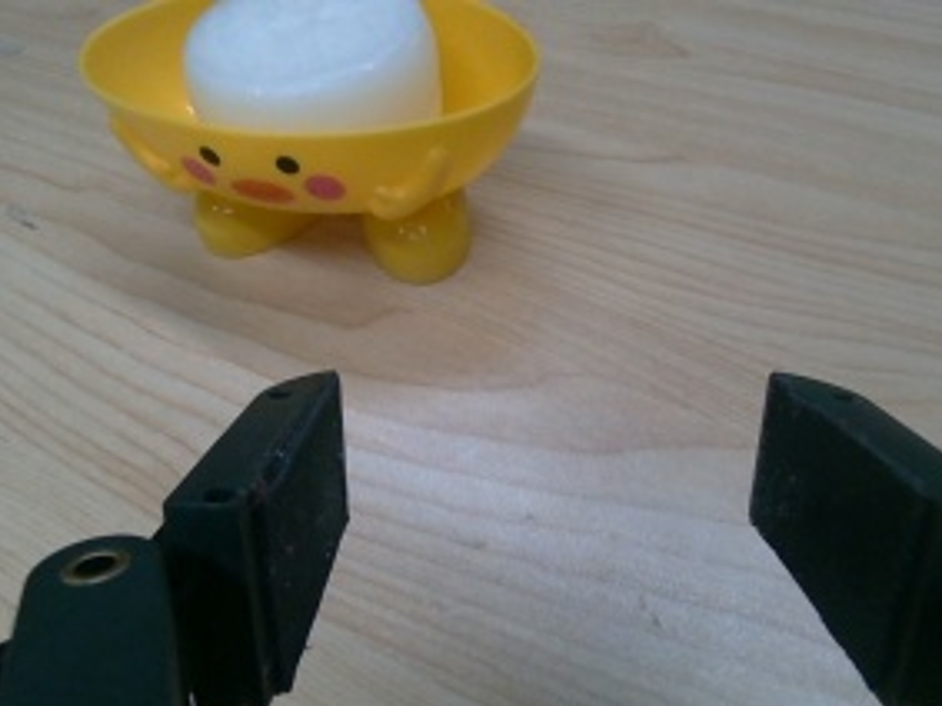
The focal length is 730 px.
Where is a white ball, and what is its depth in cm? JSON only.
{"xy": [297, 64], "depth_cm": 17.1}
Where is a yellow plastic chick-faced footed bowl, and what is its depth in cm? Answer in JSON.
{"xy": [391, 174], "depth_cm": 17.5}
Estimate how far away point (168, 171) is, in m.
0.19
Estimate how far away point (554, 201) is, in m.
0.23
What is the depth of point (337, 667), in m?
0.15
